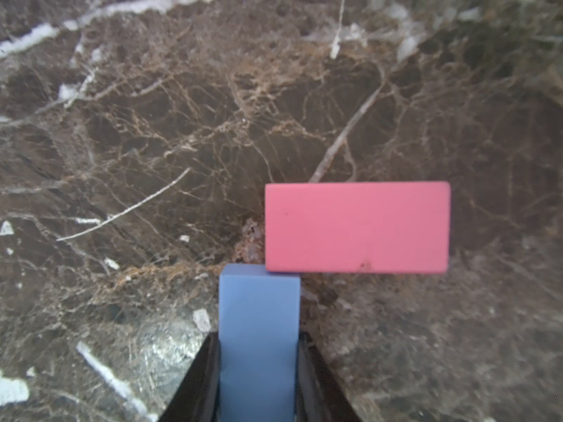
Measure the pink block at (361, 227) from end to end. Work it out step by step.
Physical span: about 6.0 cm
Edges: (265, 227), (449, 227)
Span in pixels = 449 - 265 = 184 px
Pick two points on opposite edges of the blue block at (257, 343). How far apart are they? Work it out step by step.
Physical span: about 2.7 cm
Edges: (220, 342), (297, 345)
Span in pixels = sqrt((297 - 220)^2 + (345 - 342)^2) = 77 px
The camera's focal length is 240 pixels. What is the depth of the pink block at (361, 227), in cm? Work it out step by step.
Depth = focal length * physical span / span in pixels = 240 * 6.0 / 184 = 7.8 cm
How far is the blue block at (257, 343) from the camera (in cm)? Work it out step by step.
Depth = focal length * physical span / span in pixels = 240 * 2.7 / 77 = 8.4 cm
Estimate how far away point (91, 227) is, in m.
0.103
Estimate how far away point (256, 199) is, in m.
0.097
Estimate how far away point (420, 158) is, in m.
0.091
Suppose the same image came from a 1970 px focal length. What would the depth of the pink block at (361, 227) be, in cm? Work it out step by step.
Depth = focal length * physical span / span in pixels = 1970 * 6.0 / 184 = 64.2 cm
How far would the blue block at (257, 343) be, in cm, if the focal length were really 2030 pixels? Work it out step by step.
Depth = focal length * physical span / span in pixels = 2030 * 2.7 / 77 = 71.2 cm
